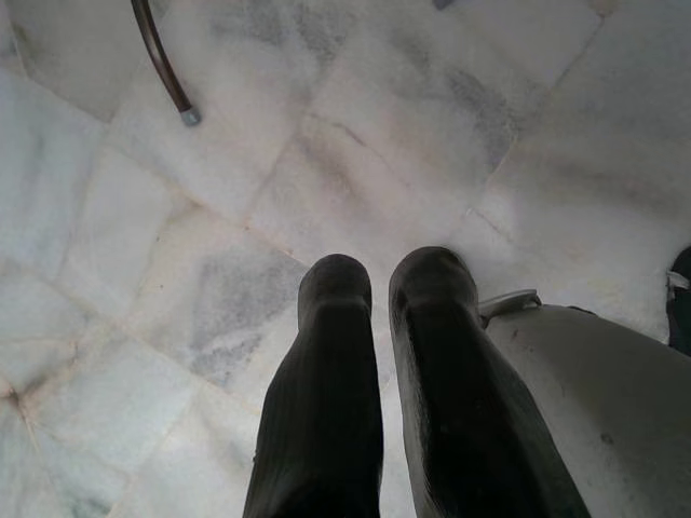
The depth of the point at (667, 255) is 55.3 centimetres.
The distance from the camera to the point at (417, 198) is 59.3 centimetres.
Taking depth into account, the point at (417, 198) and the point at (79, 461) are 69.2 centimetres apart.
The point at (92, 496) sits 72.6 centimetres from the camera.
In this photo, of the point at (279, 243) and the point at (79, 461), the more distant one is the point at (79, 461).
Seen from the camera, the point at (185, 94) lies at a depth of 64.1 centimetres.
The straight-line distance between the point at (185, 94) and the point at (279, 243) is 25.9 centimetres.
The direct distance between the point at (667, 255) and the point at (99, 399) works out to 85.0 centimetres.
